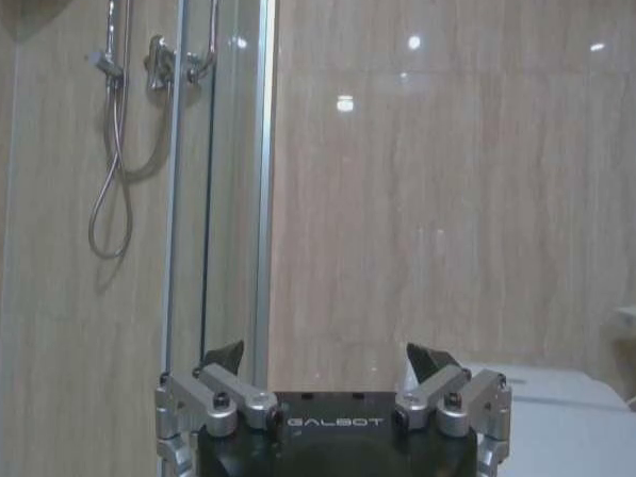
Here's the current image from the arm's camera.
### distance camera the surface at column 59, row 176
1.047 m.

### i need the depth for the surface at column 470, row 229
0.968 m.

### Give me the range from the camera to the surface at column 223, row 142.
0.710 m.

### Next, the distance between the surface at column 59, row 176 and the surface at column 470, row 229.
1.227 m.

